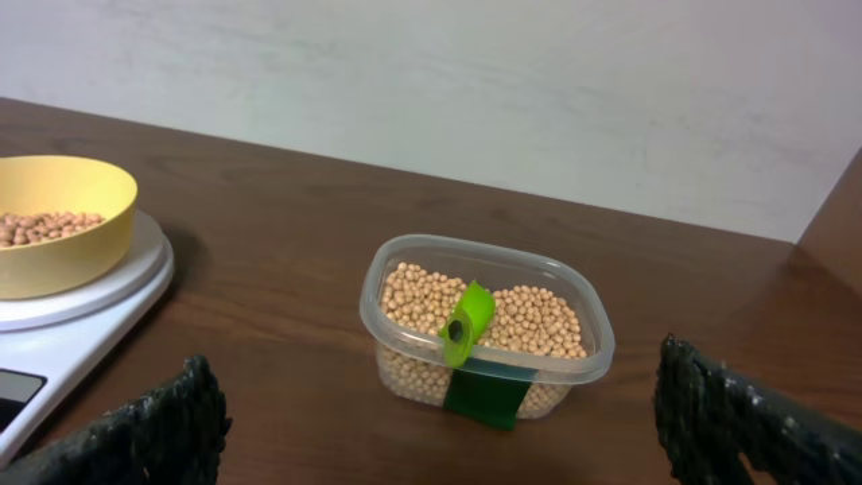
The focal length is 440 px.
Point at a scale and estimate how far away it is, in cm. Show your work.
Pixel: (63, 328)
Endpoints: (29, 299), (97, 362)
Apparent span = sqrt((97 - 29)^2 + (362 - 299)^2) = 93 px
Actual span: about 5.4 cm
Depth = focal length * actual span / apparent span = 440 * 5.4 / 93 = 25.5 cm
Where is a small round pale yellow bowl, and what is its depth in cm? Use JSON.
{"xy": [49, 183], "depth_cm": 30.9}
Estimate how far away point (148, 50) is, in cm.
54.5
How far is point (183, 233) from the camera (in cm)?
40.5
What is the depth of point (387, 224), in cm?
48.5
